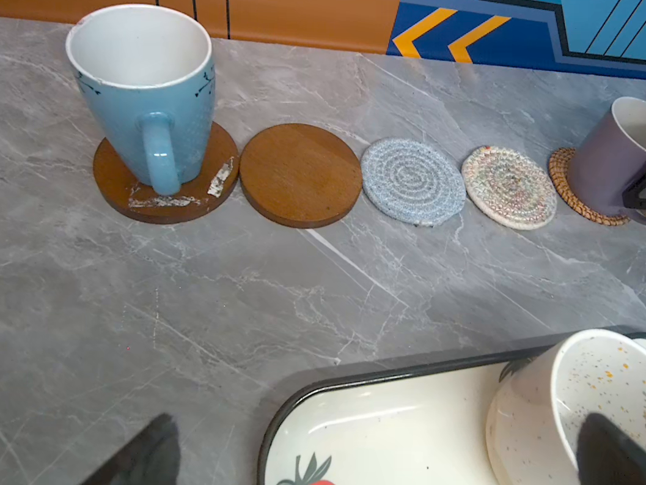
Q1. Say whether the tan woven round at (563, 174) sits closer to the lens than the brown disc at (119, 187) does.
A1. No

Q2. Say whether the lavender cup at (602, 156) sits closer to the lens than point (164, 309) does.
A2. No

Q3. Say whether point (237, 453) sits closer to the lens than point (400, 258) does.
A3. Yes

